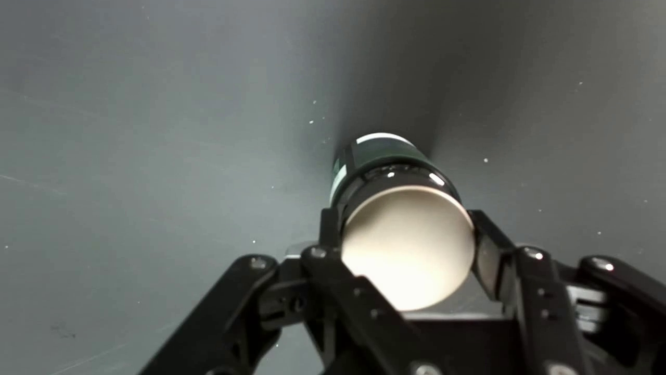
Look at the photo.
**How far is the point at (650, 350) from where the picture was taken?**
10.2 cm.

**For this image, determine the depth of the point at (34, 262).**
Looks like 28.4 cm.

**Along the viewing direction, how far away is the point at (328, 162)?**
Roughly 26.3 cm.

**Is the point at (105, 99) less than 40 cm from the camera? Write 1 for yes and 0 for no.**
1

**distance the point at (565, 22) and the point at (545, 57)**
Roughly 2.3 cm.

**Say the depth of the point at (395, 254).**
Close to 15.7 cm.

